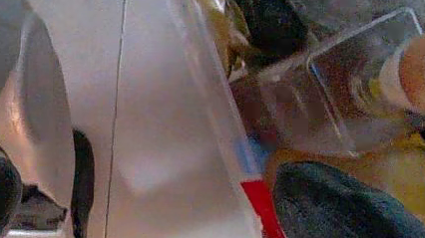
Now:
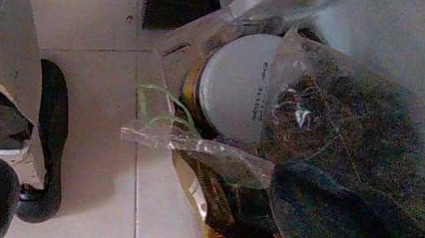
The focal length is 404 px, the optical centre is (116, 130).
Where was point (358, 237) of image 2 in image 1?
on the gripper
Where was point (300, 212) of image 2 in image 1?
on the gripper
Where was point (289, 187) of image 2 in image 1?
on the gripper
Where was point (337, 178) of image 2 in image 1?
on the gripper
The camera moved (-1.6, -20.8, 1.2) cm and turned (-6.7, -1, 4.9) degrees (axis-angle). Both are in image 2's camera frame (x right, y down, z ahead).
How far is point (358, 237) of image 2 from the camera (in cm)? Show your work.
Same point in image 1: it moves with the camera, so can't triangulate
Estimated depth: about 6.9 cm
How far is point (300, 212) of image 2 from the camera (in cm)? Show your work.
Same point in image 1: it moves with the camera, so can't triangulate
Estimated depth: about 8.9 cm
